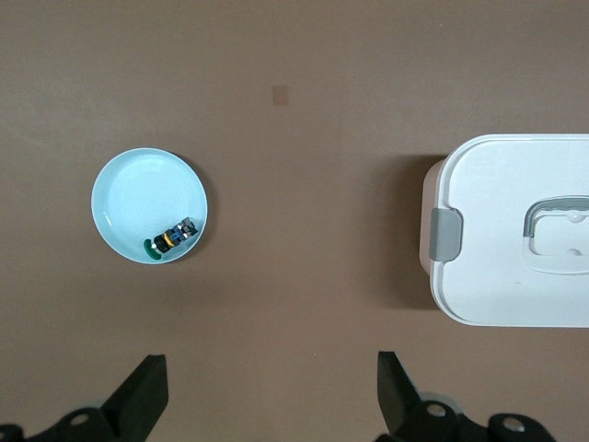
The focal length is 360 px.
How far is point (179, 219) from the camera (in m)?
0.583
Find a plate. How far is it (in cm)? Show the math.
Position in the image: (145, 191)
Edges: (107, 163), (191, 248)
Size in the image = sqrt((191 - 107)^2 + (248 - 163)^2) = 120 px
Physical size: about 18.8 cm
Depth = focal length * physical size / size in the image = 360 * 18.8 / 120 = 56.4 cm
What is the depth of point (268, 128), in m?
0.563
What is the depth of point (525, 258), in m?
0.441
